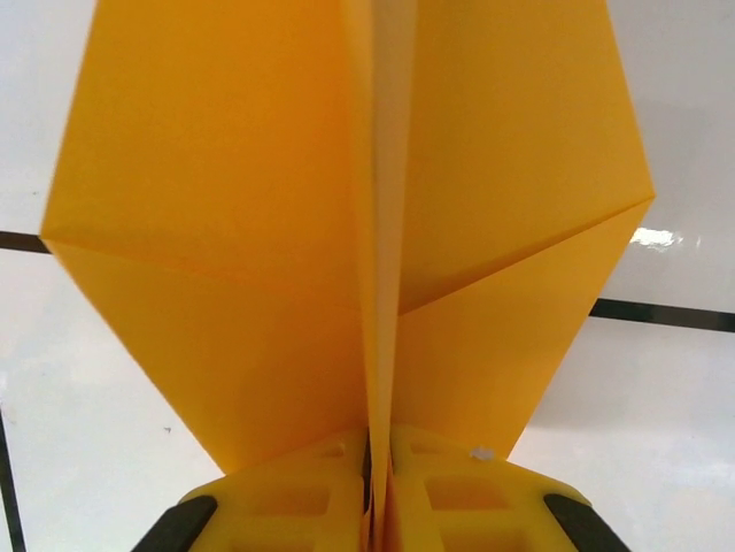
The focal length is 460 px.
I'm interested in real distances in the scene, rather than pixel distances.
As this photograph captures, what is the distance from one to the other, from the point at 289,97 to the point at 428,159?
27 mm

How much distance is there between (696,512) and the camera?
10.2 cm

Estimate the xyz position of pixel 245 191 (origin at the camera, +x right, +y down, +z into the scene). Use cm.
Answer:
(-2.3, -1.7, 8.6)

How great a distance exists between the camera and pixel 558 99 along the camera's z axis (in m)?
0.077

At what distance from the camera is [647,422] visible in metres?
0.096

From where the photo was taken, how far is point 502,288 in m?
0.086

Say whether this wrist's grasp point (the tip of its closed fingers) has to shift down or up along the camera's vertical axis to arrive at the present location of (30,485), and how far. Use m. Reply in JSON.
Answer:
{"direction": "down", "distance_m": 0.019}

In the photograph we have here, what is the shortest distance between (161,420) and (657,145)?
0.392 feet

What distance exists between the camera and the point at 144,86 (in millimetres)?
82

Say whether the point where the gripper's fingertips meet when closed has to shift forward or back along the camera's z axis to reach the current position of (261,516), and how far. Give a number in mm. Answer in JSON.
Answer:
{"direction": "back", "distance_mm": 35}

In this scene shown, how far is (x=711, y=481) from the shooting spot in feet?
0.325

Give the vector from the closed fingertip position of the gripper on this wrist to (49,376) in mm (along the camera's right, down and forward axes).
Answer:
(-78, -12, 14)

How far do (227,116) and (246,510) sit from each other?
65mm

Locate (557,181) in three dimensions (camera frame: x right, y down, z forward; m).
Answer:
(0.034, -0.018, 0.081)

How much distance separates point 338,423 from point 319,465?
0.025 m

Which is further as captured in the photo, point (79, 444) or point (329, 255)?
point (79, 444)

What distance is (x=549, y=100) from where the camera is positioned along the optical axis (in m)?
0.077

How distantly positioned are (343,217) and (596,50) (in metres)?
0.051

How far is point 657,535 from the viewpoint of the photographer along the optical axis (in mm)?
104

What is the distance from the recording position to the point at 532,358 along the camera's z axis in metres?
0.091

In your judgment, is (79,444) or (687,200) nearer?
(687,200)

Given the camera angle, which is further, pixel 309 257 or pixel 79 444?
pixel 79 444

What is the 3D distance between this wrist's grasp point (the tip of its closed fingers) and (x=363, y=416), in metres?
0.007

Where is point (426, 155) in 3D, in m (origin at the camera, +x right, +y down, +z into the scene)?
(0.011, -0.022, 0.080)

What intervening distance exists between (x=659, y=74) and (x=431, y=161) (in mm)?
41
